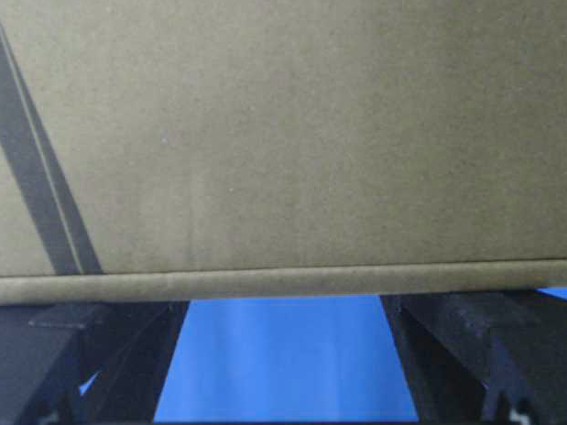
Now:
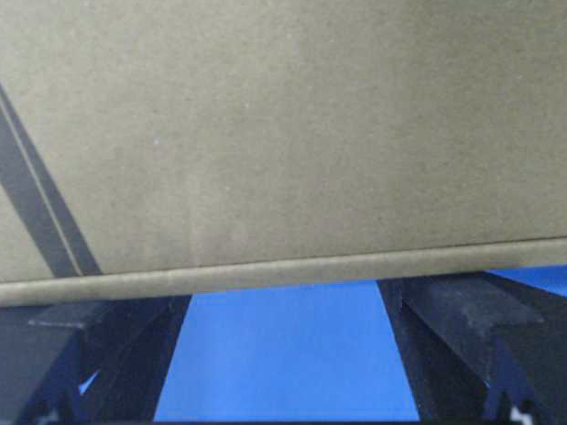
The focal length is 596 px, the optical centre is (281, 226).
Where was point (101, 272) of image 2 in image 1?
moved
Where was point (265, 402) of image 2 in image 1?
[259, 317]
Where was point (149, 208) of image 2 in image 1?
moved
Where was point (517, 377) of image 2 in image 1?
on the gripper
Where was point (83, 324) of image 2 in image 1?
on the gripper
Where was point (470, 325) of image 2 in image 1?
on the gripper
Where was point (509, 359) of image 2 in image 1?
on the gripper
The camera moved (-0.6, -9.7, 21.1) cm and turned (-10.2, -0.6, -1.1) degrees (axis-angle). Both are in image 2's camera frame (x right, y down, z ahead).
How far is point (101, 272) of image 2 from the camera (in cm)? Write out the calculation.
In image 1: it moved, so can't triangulate
Estimated depth: about 9.9 cm
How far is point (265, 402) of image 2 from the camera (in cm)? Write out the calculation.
In image 1: (259, 317)
Lens distortion: small
With the camera's turn undone = (259, 317) rotated by (10.2, 0.6, 1.1) degrees = (265, 210)
Shift in y = 210 - 402 = -192 px
Pixels from centre = 210 - 226 = -16 px
Depth = (focal length * move down - pixels from centre * move ahead) / shift = (596 * (-9.7) - (-16) * 21.1) / (-192) = (-5781.2 - (-337.6)) / (-192) = -5443.6 / (-192) = 28.4 cm
